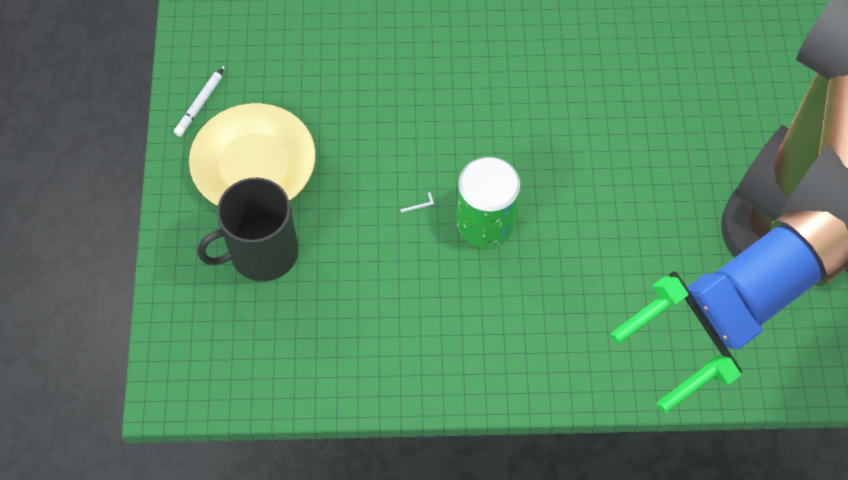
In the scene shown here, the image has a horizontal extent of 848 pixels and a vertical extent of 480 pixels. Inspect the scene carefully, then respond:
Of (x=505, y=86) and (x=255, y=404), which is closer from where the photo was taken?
(x=255, y=404)

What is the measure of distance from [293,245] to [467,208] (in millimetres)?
221

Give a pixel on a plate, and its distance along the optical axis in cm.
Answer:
[252,150], 164.8 cm

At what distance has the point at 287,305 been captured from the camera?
1.556m

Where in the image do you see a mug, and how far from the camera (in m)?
(254, 220), 1.598 m

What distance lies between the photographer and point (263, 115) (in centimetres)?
166.0

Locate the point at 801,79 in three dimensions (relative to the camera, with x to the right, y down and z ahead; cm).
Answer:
(51.3, -21.8, 170.2)

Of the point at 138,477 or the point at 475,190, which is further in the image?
the point at 138,477

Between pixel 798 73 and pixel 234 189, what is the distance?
0.782m

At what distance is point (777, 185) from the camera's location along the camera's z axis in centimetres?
145.4

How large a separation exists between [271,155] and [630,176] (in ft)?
1.544

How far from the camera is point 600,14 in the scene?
68.86 inches

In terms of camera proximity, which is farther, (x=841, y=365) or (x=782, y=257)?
(x=841, y=365)

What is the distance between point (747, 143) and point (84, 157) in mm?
1443

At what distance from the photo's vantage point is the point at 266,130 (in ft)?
5.445

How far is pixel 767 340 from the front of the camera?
153.6 cm

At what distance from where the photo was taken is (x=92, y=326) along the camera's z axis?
7.877 feet

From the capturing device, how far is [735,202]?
1580 mm

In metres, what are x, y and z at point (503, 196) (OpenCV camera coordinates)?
(0.095, -0.052, 1.499)
